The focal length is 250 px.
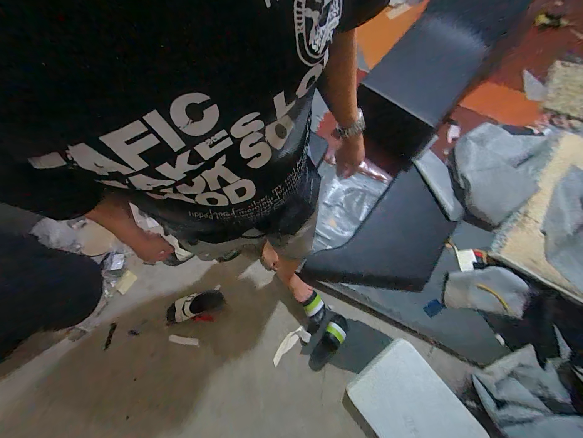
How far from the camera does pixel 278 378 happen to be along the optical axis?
3.626 ft

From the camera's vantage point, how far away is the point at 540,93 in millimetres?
1400

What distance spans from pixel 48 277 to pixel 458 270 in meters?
1.96

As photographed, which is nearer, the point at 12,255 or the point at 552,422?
the point at 552,422

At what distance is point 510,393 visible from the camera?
1.03m

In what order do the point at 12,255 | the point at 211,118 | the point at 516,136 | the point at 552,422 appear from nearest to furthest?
the point at 211,118 < the point at 552,422 < the point at 12,255 < the point at 516,136

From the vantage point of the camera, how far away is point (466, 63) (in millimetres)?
1110

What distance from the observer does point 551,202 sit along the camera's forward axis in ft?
3.61

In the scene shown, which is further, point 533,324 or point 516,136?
point 516,136

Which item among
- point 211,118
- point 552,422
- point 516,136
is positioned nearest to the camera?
point 211,118

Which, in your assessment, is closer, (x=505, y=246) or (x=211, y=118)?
(x=211, y=118)

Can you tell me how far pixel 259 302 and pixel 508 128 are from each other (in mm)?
1532

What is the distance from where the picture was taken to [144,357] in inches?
42.56

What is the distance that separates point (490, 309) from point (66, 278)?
80.22 inches

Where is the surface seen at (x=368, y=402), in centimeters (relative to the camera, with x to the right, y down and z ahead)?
(32.7, 77.8, 105.1)

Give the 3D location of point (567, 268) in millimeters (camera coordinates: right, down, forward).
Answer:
(1244, 223, 1119)

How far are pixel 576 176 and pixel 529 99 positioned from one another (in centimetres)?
66.8

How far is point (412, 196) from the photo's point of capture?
1250 mm

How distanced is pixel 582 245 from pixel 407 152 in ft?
2.75

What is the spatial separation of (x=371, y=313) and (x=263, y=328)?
51.3 centimetres

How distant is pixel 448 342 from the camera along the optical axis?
1121mm

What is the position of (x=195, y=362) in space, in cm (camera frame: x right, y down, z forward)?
(-42.2, 63.2, 109.4)

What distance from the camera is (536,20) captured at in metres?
1.52
